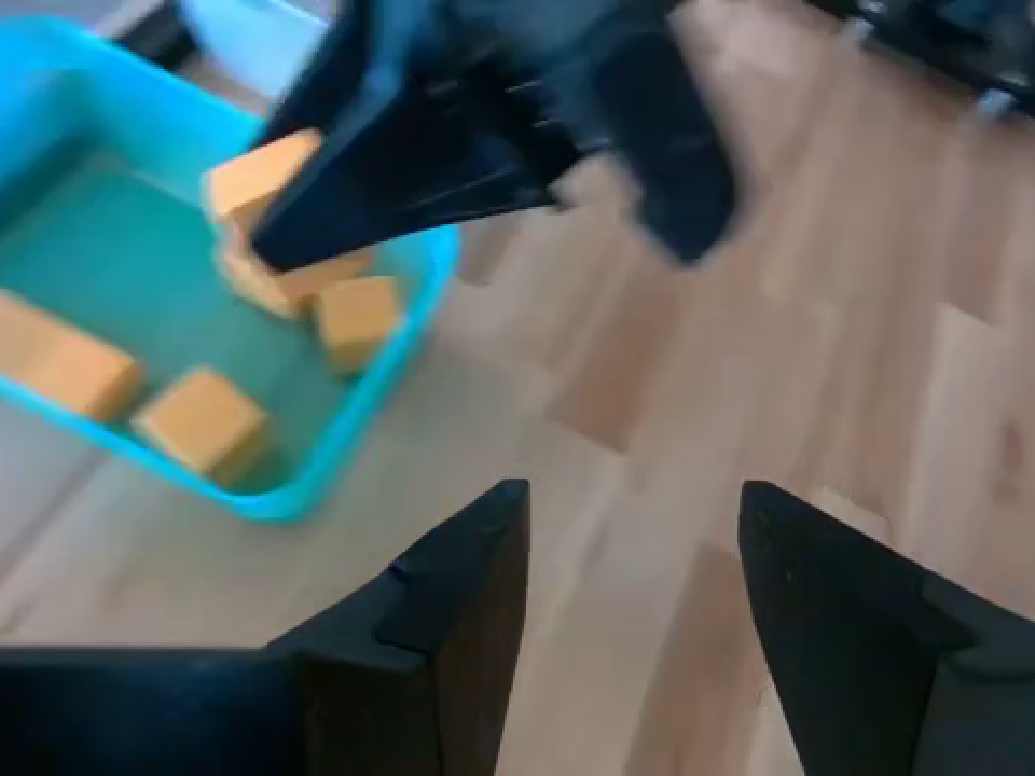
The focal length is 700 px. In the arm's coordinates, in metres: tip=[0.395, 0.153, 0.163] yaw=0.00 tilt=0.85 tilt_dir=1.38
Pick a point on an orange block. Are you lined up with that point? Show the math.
Orange block: pixel (1, 333)
Where the gripper would land if lowered straight down: (514, 658)
Error right in the image ≈ -0.196 m
Error up in the image ≈ 0.104 m
Image right, in the arm's axes = (cos(yaw), sin(yaw)) = (cos(0.00), sin(0.00)) = (1.000, 0.000)
Image up, in the arm's axes = (-sin(yaw), cos(yaw)) = (0.000, 1.000)
Move = error right × image right + error up × image up = -0.196 × (1.000, 0.000) + 0.104 × (0.000, 1.000) = (-0.196, 0.104) m
New position = tip + move = (0.395, 0.153) + (-0.196, 0.104) = (0.199, 0.257) m
Distance to move = √((-0.196)² + 0.104²) = 0.222 m
Lined up (within 0.02 m)? 0.222 ≥ 0.02, so no
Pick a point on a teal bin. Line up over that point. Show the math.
Teal bin: pixel (57, 143)
Where the gripper would land if lowered straight down: (514, 658)
Error right in the image ≈ -0.205 m
Error up in the image ≈ 0.195 m
Image right, in the arm's axes = (cos(yaw), sin(yaw)) = (cos(0.00), sin(0.00)) = (1.000, 0.000)
Image up, in the arm's axes = (-sin(yaw), cos(yaw)) = (0.000, 1.000)
Move = error right × image right + error up × image up = -0.205 × (1.000, 0.000) + 0.195 × (0.000, 1.000) = (-0.205, 0.195) m
New position = tip + move = (0.395, 0.153) + (-0.205, 0.195) = (0.190, 0.348) m
Distance to move = √((-0.205)² + 0.195²) = 0.283 m
Lined up to begin with (within 0.02 m)? 0.283 ≥ 0.02, so no
